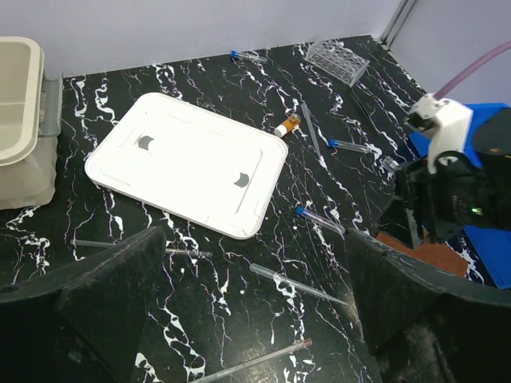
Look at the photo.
Query: Tell me how far into the scene the orange-capped vial sits, measured from the camera.
Result: 62.6 centimeters
Query: Teleop here, how wide is the white lid @ 185,159 so I can set the jaws?
Result: 29.2 centimeters
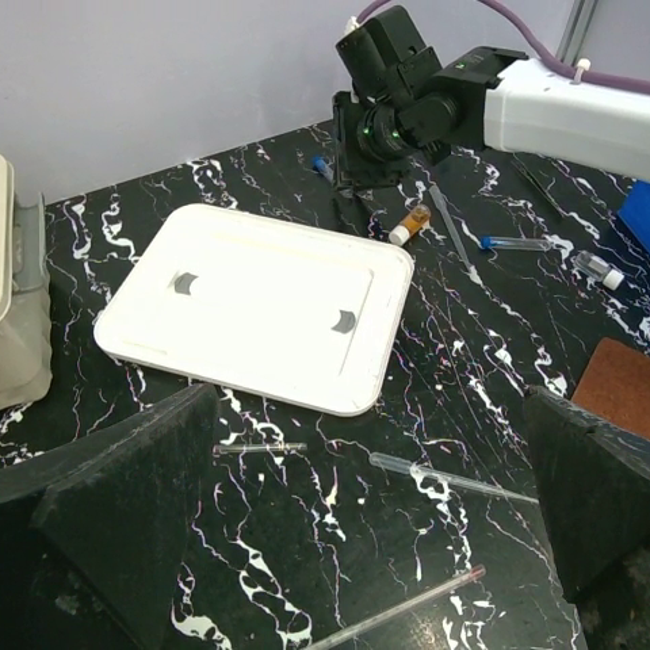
Query: Tell me how far into the scene the white lid @ 262,305 sits, measured from the camera.
Result: 56.5 centimeters
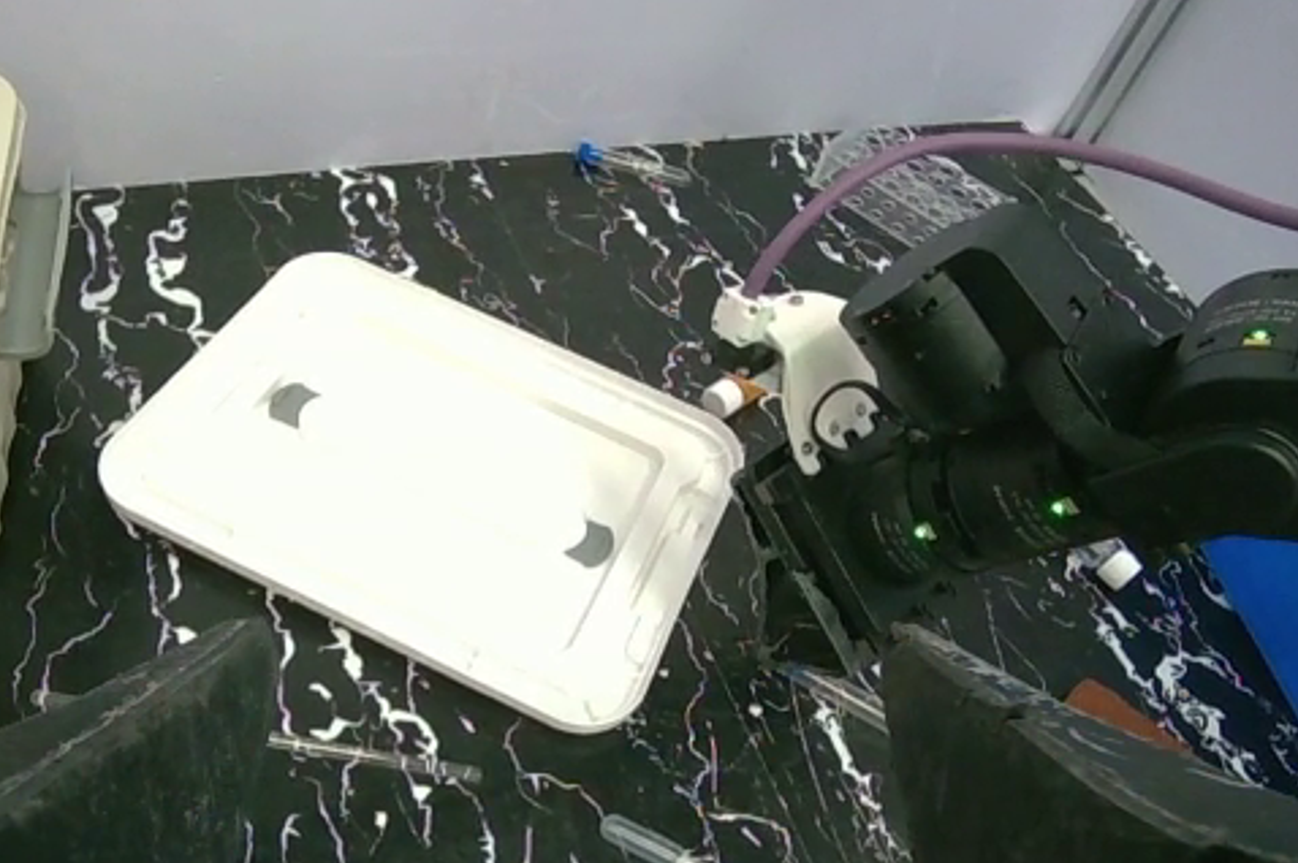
Query: Tell me how far into the scene the white lid @ 492,503 sits, measured from the camera.
Result: 56.5 centimeters
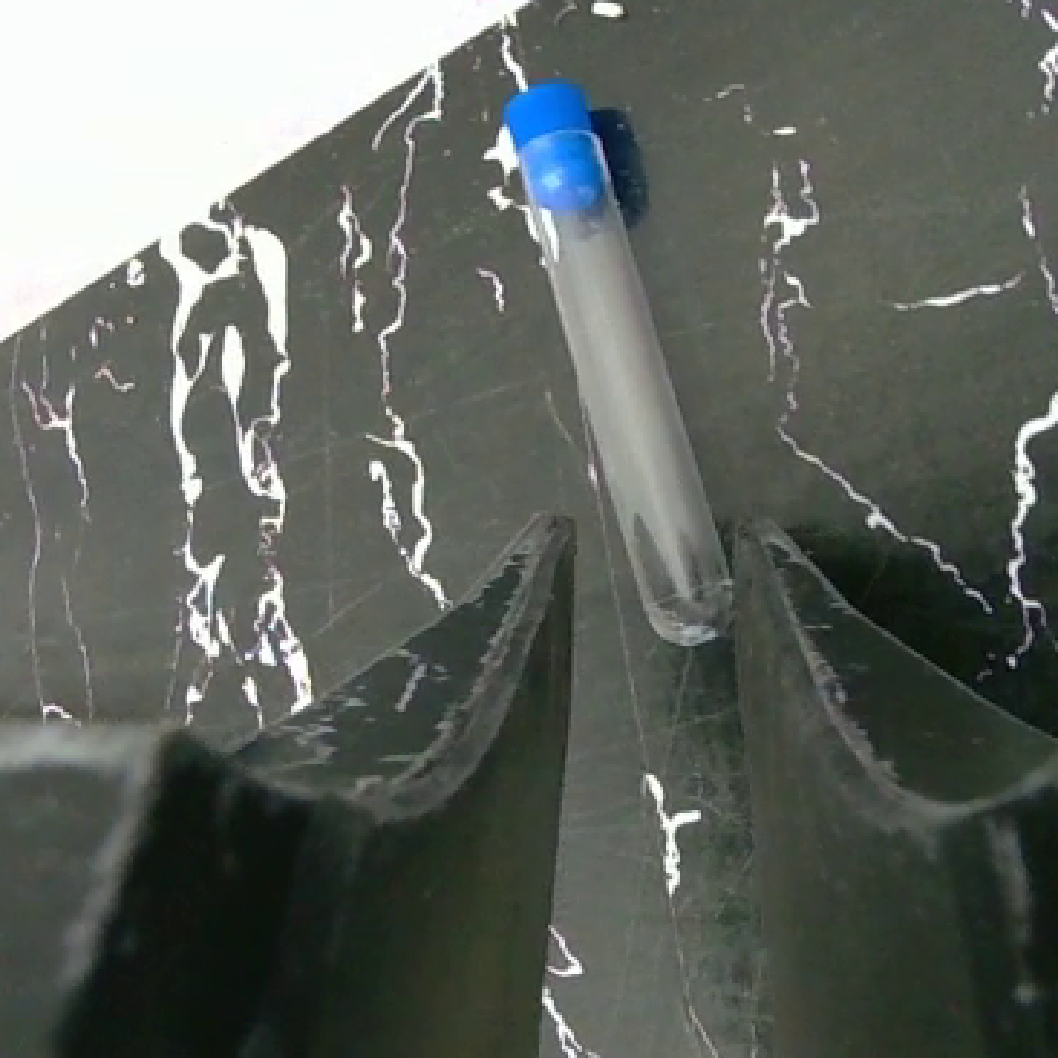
Query: Tell me how far into the scene the blue-capped tube sits, measured from the camera.
Result: 16.2 centimeters
